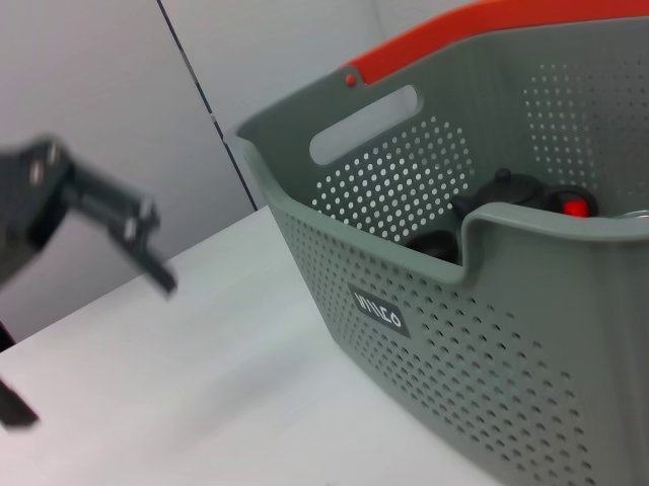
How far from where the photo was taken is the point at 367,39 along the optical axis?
2.958 ft

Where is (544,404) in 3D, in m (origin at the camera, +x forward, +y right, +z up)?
(0.254, 0.087, -0.065)

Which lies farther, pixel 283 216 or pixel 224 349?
pixel 224 349

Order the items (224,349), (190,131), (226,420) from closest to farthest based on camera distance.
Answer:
(226,420), (224,349), (190,131)

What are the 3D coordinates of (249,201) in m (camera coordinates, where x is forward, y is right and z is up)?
(1.006, -0.132, 0.074)

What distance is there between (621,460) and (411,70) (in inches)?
14.12

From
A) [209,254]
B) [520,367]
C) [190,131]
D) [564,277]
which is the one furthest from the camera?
[190,131]

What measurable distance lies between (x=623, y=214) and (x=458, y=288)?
30.8 cm

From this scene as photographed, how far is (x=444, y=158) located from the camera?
1.785 feet

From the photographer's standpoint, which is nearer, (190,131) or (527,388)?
(527,388)

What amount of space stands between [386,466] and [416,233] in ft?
0.760

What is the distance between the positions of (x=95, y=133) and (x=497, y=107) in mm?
593

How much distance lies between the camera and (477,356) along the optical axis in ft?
0.902

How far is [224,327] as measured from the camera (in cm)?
59.2

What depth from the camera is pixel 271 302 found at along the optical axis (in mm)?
600

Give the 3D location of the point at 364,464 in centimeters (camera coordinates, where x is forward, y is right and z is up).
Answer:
(38.5, 2.1, -13.6)

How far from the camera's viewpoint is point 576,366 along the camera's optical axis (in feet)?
0.729

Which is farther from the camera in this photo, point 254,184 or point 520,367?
point 254,184

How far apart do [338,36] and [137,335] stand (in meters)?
0.519

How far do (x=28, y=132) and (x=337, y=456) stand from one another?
67.5 cm

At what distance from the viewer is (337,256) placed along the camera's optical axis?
0.353m

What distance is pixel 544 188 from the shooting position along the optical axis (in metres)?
0.510

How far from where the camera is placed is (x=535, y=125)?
51.8cm
